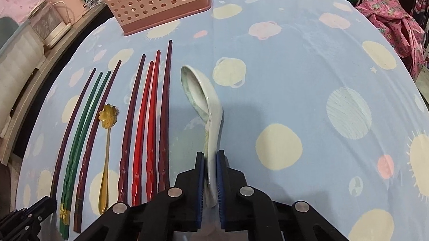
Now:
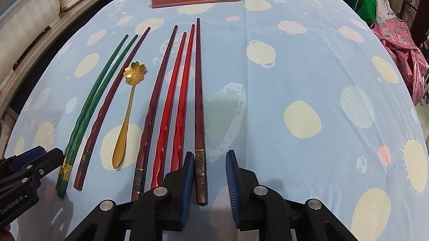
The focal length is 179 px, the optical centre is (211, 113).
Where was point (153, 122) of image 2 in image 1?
[126, 169]
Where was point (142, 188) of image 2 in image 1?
hidden
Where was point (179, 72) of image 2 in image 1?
[147, 110]
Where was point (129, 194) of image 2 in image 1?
hidden
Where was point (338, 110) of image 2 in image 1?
[324, 125]
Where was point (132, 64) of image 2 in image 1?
[105, 106]
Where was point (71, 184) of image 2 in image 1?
[71, 228]
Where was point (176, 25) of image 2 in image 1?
[143, 54]
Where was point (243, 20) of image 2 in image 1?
[210, 34]
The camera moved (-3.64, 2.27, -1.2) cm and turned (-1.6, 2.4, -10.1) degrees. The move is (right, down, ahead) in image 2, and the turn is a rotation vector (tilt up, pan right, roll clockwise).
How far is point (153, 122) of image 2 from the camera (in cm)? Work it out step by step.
In image 1: (126, 169)
Lens distortion: too large to triangulate
Estimated depth ≈ 15.0 cm
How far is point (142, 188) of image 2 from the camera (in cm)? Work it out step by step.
In image 1: hidden, so can't triangulate
Estimated depth ≈ 11.8 cm
